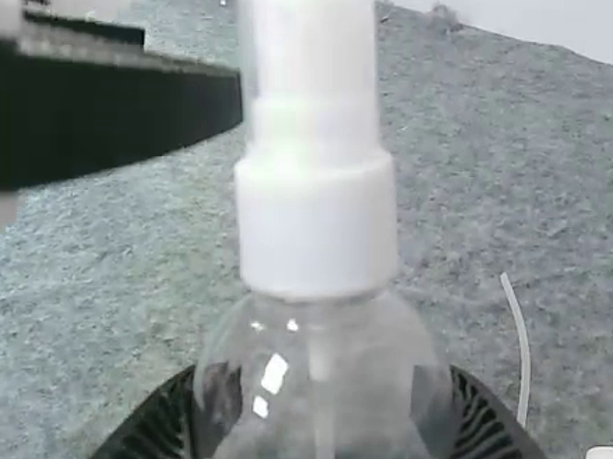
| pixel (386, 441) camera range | 10.0 cm |
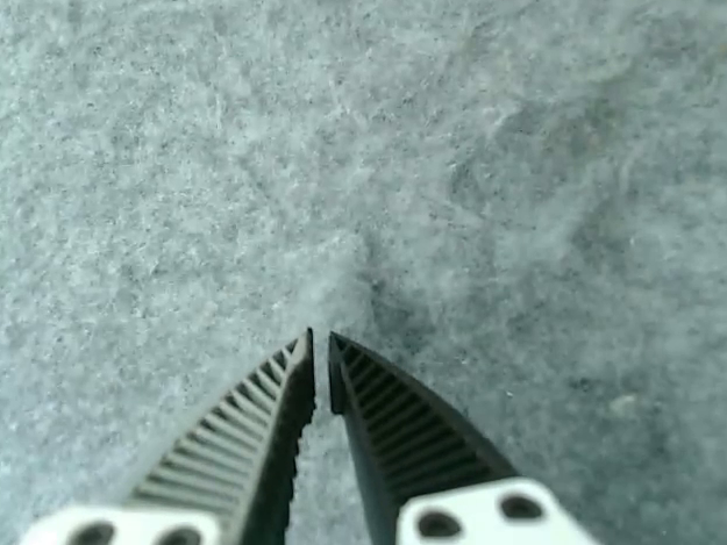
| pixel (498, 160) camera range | 15.5 cm |
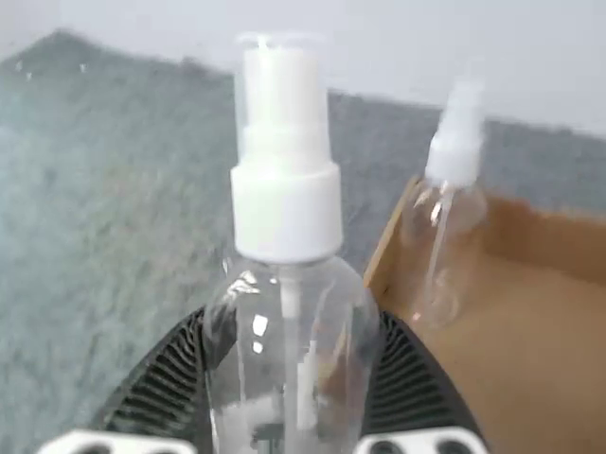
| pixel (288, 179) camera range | 8.6 cm |
